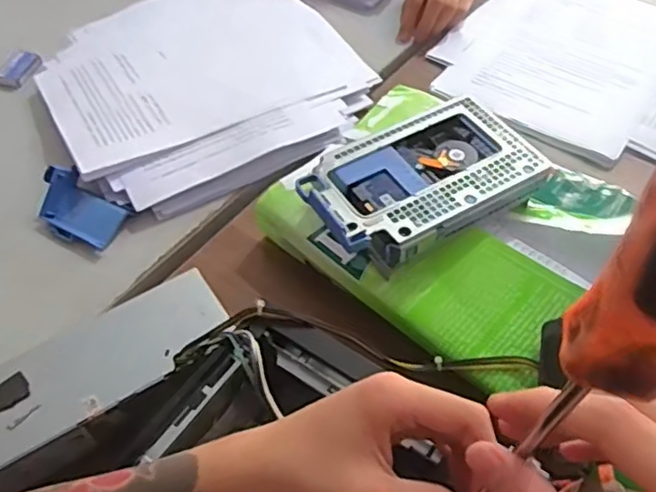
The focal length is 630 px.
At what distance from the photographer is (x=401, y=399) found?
11.48 inches

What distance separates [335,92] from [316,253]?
0.247m

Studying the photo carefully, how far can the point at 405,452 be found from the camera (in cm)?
39.2

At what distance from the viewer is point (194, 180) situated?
0.620m

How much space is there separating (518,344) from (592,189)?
0.184 meters

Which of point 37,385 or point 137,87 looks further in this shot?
point 137,87

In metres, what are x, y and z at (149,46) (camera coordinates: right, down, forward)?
(-0.210, -0.235, 0.743)

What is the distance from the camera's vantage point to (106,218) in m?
0.608

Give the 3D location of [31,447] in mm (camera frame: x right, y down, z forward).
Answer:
(-203, 138, 424)

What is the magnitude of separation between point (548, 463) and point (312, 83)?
480 mm

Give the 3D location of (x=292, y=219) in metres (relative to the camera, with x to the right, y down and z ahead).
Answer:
(-0.031, -0.023, 0.542)

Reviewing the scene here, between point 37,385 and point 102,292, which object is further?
point 102,292

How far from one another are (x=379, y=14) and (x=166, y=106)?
0.329m

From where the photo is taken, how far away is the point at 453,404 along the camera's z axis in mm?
292

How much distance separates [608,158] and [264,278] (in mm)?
377

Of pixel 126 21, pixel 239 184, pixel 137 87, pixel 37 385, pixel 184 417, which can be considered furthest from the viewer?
pixel 126 21

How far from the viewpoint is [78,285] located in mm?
577

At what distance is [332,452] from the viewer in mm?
291

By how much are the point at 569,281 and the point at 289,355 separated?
0.226 m

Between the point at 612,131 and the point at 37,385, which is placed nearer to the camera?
the point at 37,385

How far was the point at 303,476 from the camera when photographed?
0.289 m

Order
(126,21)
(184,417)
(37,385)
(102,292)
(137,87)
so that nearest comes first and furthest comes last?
(184,417)
(37,385)
(102,292)
(137,87)
(126,21)

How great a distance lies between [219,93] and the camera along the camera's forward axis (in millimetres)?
693
